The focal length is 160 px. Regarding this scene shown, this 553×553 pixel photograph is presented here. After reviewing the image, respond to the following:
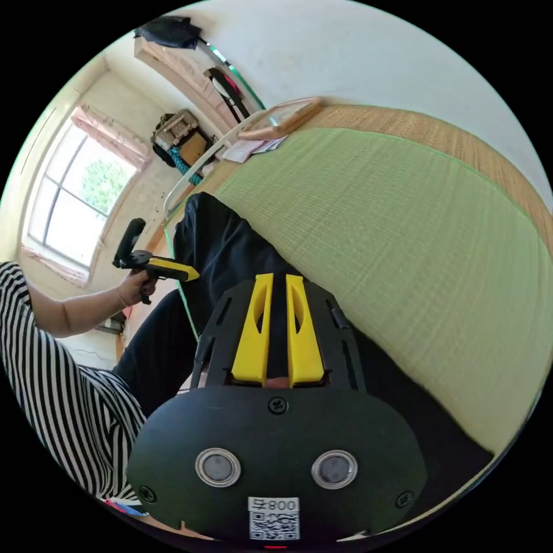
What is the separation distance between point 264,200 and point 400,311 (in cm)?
36.4

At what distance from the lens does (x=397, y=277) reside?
0.183 meters

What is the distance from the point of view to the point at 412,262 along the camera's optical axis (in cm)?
17.7

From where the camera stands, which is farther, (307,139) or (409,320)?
(307,139)

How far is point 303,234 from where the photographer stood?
28.1cm

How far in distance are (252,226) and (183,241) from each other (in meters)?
0.234

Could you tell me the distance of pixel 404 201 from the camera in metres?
0.203

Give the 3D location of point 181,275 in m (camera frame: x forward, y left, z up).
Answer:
(0.287, 0.195, 0.009)

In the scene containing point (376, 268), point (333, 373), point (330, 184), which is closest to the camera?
point (333, 373)

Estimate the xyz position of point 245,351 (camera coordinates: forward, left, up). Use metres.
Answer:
(0.067, 0.015, -0.032)

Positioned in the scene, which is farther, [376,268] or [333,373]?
[376,268]

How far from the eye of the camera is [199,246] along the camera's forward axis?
35.2cm

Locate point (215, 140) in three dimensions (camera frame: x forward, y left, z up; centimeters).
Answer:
(141.8, 76.8, 167.6)

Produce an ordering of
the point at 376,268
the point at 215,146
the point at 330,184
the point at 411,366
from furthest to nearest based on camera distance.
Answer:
the point at 215,146 → the point at 330,184 → the point at 376,268 → the point at 411,366

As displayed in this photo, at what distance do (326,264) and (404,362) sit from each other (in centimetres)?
17.7

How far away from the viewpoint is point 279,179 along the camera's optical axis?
37.6 cm

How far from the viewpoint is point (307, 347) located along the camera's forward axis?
69 mm

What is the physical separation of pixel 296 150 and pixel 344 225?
1.122ft

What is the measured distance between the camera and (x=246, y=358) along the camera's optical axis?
64 millimetres

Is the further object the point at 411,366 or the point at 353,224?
the point at 353,224

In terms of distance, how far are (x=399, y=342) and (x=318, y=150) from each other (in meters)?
0.468

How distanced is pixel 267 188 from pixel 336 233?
9.69 inches

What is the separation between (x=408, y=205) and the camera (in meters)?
0.198
